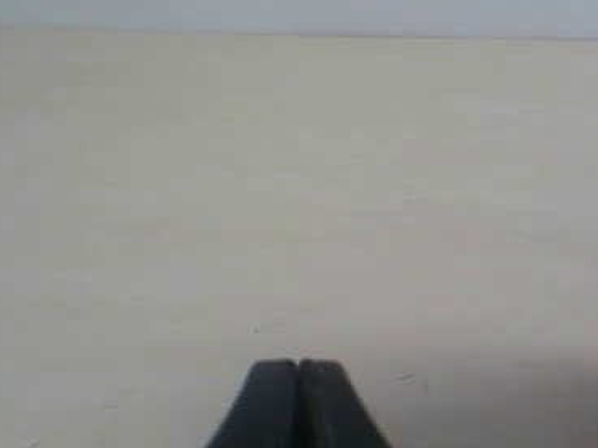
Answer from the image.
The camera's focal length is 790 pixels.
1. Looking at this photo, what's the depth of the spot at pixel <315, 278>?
41.3 cm
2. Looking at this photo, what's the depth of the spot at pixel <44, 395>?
34.7 cm
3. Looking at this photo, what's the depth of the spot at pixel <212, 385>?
35.3 cm
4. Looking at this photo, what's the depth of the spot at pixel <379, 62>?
62.9 cm
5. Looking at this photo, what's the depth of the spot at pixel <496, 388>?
35.6 cm
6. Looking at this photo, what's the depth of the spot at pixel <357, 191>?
48.0 cm
